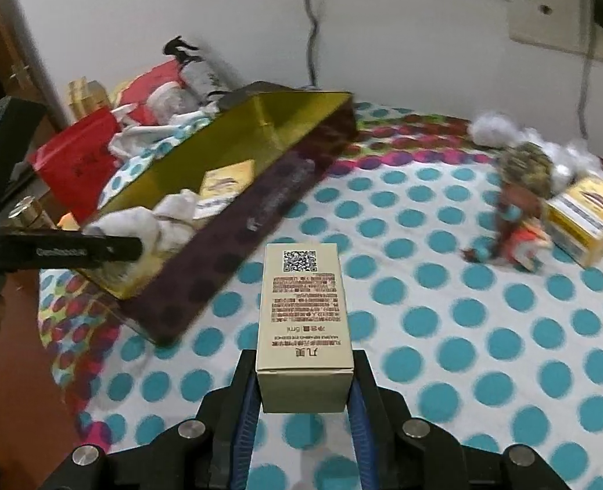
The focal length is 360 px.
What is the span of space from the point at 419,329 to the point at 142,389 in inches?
7.55

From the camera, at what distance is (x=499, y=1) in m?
0.277

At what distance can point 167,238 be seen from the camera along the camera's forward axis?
0.286 m

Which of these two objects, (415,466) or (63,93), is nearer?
(415,466)

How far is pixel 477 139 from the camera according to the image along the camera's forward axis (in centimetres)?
33.7

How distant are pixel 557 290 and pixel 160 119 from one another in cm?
63.2

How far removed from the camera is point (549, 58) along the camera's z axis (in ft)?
0.923

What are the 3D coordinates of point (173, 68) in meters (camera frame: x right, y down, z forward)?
(-0.261, -0.365, 0.637)

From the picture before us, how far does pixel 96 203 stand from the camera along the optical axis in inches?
21.26

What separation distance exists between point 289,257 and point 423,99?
1.289ft

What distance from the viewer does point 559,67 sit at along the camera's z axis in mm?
279

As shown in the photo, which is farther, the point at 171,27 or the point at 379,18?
the point at 171,27

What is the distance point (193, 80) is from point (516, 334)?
25.48 inches

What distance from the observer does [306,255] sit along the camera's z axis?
0.459ft

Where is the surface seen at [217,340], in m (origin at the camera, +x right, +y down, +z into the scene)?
(-0.059, 0.066, 0.238)

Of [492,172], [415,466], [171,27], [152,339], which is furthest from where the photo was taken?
[171,27]

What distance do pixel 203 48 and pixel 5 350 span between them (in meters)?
1.645

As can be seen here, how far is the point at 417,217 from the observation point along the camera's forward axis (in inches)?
11.32

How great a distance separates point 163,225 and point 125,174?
277 millimetres

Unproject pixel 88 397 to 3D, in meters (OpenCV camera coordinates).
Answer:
(-0.164, 0.114, 0.219)

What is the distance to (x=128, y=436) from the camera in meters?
0.192

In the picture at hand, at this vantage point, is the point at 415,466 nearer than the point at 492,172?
Yes

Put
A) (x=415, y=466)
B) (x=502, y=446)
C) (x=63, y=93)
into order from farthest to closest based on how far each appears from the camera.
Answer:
(x=63, y=93), (x=502, y=446), (x=415, y=466)
